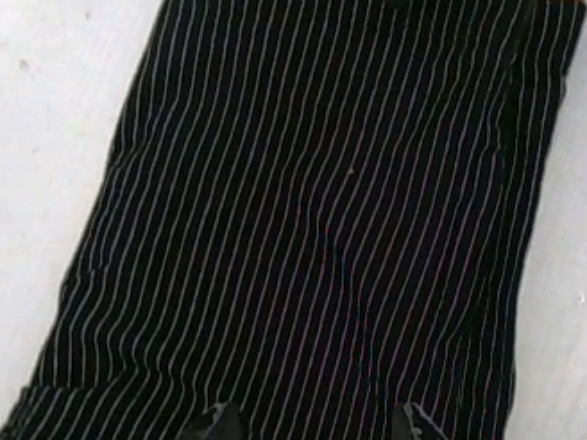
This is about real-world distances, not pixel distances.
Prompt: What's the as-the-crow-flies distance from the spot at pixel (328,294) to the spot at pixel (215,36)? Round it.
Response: 11 centimeters

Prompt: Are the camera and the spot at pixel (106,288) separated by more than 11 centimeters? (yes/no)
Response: Yes

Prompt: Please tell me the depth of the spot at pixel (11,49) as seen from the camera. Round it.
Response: 32 centimeters

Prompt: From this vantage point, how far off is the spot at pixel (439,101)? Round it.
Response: 27 centimeters

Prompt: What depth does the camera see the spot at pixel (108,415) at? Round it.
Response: 25 centimeters

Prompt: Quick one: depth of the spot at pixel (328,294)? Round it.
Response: 26 centimeters

